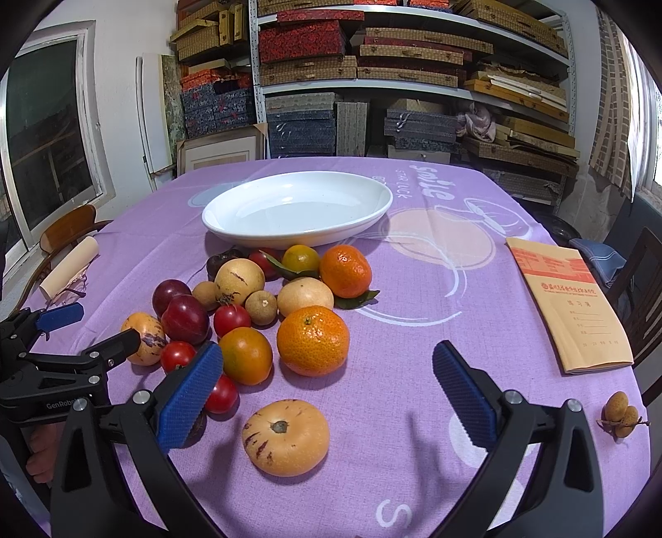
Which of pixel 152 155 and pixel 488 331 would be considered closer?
pixel 488 331

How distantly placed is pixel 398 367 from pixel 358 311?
63 millimetres

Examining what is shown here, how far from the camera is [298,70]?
1.027 m

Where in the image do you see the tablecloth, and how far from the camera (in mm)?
(414,290), 231 mm

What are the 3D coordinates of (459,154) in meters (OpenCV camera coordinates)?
(0.756, -0.668, 1.193)

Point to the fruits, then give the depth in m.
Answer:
(265, 315), 0.195 m

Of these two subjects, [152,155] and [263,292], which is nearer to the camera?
[263,292]

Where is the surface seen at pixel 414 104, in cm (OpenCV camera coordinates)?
(47.3, -90.4, 109.6)

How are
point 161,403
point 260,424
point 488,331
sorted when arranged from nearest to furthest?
point 161,403, point 260,424, point 488,331

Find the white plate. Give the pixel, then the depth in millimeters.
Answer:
(298, 207), 375 millimeters

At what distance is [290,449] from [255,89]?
1579 millimetres

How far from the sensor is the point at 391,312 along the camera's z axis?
0.693ft

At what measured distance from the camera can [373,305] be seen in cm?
21.9

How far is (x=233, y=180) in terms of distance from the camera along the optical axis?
56.6 centimetres

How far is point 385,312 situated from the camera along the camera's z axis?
212 mm

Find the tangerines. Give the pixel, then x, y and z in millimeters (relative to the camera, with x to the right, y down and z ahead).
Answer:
[313, 339], at (-8, 40, 147)

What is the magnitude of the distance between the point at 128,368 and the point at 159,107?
1.716 metres

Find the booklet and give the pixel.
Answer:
(575, 315)

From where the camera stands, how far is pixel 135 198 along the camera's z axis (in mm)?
1156

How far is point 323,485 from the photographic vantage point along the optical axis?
0.105m

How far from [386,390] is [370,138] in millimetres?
1479

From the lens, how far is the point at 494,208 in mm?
393
